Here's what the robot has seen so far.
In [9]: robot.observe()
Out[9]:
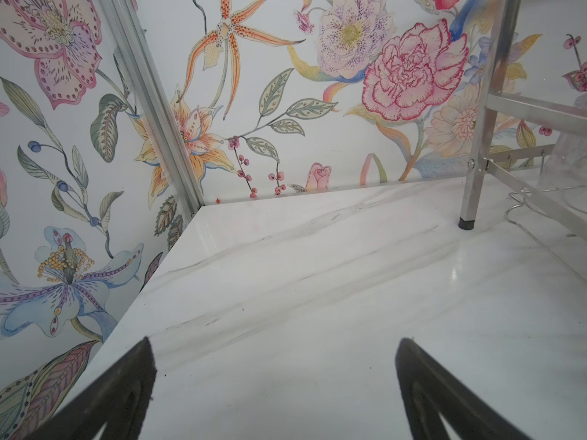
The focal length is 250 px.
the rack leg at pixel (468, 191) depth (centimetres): 31.1
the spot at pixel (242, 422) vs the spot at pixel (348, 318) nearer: spot at pixel (242, 422)
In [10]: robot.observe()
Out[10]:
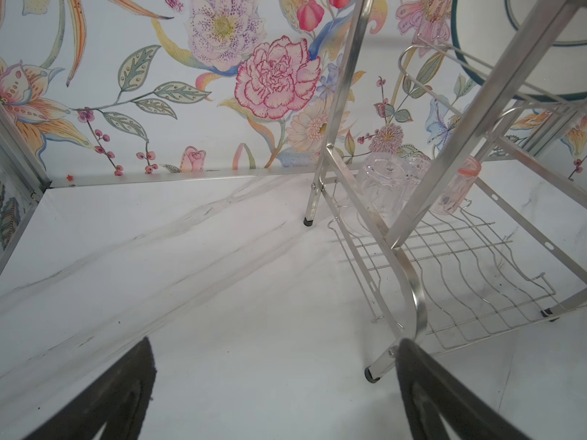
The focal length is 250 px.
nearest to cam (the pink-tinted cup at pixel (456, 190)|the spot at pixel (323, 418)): spot at pixel (323, 418)
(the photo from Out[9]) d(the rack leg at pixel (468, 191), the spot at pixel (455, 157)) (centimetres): 19.9
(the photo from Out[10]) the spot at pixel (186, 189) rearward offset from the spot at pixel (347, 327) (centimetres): 10.9
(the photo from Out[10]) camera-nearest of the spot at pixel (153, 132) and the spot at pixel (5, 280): spot at pixel (5, 280)
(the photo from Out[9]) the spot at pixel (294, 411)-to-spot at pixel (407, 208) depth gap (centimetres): 19.3
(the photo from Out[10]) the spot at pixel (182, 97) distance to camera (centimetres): 41.0
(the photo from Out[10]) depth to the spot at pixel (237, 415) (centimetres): 25.9
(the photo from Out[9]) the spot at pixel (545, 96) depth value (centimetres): 42.6
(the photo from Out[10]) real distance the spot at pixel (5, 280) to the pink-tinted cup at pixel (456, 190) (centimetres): 65.8
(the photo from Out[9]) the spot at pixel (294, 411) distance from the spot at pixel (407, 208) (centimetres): 30.1
